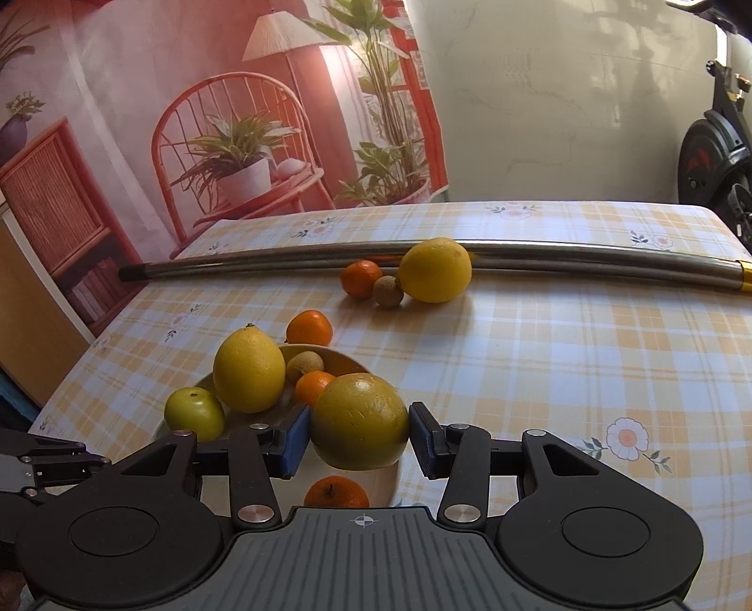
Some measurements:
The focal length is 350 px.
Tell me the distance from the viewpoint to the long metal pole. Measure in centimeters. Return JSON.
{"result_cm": 23.8}

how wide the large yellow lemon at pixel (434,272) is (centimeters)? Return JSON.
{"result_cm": 6.2}

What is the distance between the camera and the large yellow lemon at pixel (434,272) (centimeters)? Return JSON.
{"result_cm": 27.6}

